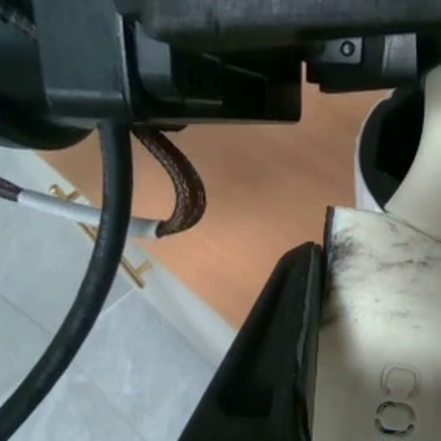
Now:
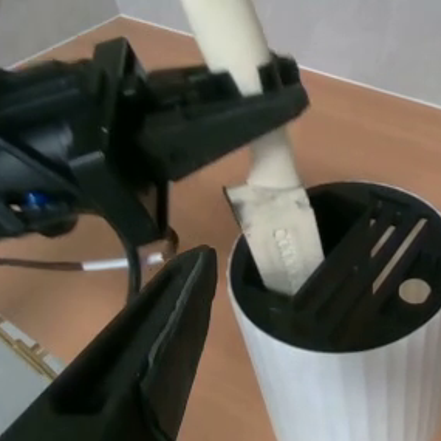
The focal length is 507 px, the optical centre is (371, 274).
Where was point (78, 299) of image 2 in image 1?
[153, 181]
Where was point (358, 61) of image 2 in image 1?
out of view
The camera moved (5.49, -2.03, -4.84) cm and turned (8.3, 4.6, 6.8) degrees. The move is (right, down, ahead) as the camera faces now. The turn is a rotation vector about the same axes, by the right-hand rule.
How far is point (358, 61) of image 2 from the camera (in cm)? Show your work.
In image 1: out of view, so can't triangulate
Depth by eye ~ 83.8 cm
